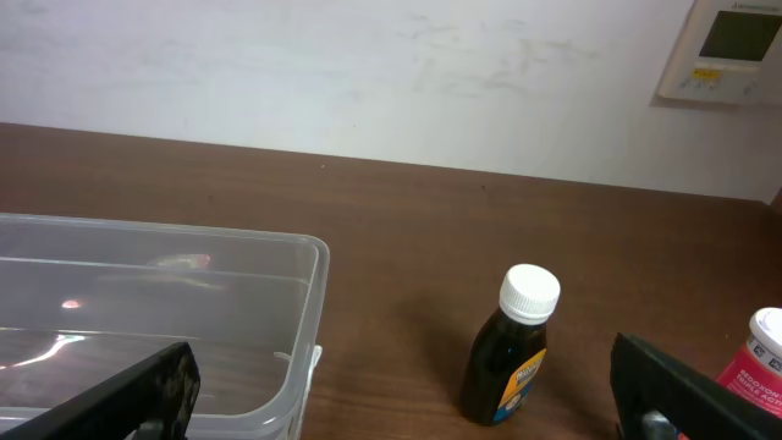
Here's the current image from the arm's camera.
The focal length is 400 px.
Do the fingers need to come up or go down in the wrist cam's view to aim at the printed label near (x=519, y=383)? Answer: down
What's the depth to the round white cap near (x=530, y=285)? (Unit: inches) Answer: 8.4 in
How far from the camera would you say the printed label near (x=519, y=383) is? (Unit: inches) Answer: 9.5 in
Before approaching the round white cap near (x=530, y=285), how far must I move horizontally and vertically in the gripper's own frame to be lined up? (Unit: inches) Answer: right 3.0 in; down 2.0 in
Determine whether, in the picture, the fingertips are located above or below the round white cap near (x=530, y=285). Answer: below
